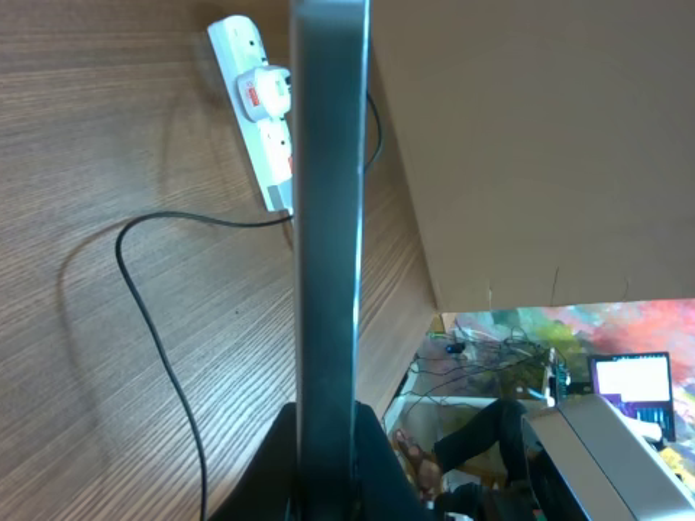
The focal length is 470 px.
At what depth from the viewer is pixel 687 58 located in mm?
635

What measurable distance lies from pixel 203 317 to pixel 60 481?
0.554ft

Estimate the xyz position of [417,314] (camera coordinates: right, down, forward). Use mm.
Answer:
(131, 102, 888)

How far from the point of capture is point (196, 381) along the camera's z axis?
0.42 meters

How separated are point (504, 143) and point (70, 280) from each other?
26.57 inches

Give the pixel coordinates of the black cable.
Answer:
(155, 335)

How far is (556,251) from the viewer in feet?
2.71

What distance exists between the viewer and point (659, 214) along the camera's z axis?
0.73 meters

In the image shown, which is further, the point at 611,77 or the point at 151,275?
the point at 611,77

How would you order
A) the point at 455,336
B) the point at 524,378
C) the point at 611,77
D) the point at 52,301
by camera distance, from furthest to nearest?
the point at 455,336, the point at 524,378, the point at 611,77, the point at 52,301

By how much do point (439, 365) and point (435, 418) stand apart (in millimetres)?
387

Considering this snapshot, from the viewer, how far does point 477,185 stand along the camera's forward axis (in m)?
0.83

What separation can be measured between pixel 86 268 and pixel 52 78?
139 mm

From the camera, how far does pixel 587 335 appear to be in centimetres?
232.1

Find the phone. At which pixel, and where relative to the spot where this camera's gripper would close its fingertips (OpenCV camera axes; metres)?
[330,217], offset (0.003, -0.040, -0.034)

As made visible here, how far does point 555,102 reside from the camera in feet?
2.36

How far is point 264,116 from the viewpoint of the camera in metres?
0.47

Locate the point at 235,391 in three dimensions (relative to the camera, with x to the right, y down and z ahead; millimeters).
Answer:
(-111, 130, 460)

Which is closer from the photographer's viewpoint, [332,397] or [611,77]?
[332,397]
